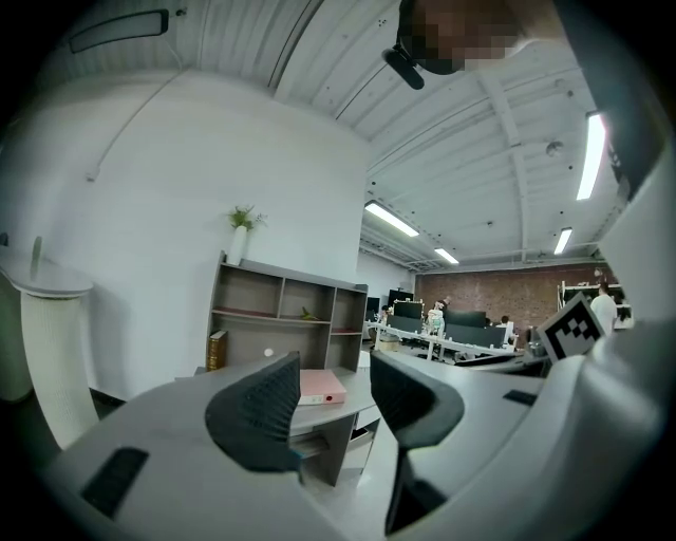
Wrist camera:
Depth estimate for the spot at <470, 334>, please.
1.729 metres
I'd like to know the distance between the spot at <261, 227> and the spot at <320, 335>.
0.740 metres
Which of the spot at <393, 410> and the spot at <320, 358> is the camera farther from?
the spot at <320, 358>
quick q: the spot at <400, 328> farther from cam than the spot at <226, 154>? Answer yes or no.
yes
